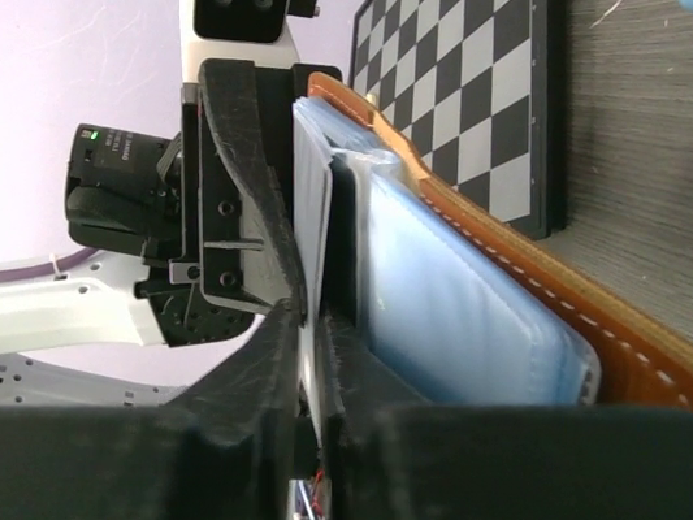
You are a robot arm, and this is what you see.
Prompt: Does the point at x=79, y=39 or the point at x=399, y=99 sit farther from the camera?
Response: the point at x=79, y=39

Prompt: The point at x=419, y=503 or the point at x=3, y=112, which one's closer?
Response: the point at x=419, y=503

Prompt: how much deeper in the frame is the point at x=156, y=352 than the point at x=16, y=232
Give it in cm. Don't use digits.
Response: twelve centimetres

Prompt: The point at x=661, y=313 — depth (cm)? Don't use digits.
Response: twenty-five centimetres

